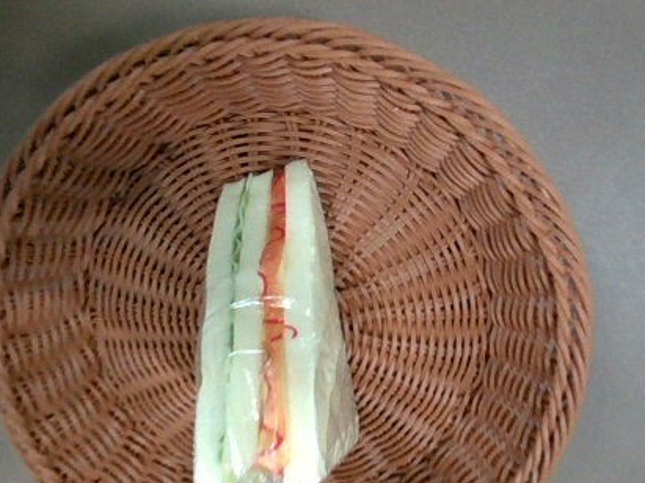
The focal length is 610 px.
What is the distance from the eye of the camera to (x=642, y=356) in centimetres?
32.3

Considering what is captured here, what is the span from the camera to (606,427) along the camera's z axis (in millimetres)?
333

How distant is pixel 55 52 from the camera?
1.061ft

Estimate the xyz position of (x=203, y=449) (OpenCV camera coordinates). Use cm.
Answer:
(-4.5, 7.9, 22.9)

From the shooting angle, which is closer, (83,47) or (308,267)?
(308,267)

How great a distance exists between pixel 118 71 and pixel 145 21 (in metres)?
0.063

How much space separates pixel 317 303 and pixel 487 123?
103mm

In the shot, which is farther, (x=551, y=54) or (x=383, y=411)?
(x=383, y=411)

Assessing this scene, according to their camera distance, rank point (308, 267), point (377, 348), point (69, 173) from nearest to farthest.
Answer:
point (308, 267) → point (69, 173) → point (377, 348)

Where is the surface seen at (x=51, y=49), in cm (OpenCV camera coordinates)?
(-13.9, -9.8, 32.3)

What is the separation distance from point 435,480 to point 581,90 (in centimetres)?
21.7

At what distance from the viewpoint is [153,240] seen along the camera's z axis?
0.323 m

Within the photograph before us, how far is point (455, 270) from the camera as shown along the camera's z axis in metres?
0.310

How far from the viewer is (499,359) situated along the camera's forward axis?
309mm

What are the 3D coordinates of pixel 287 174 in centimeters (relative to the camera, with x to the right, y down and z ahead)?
(-1.6, -3.0, 28.3)

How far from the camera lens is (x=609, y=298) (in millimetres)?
319

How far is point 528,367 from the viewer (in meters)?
0.291

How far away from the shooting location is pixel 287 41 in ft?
0.834

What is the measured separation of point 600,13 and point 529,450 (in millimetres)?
213

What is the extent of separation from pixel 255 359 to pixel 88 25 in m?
0.198

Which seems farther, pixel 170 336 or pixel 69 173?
pixel 170 336

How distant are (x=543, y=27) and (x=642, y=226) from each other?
0.371 ft

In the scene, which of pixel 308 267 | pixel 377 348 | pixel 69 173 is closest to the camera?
pixel 308 267
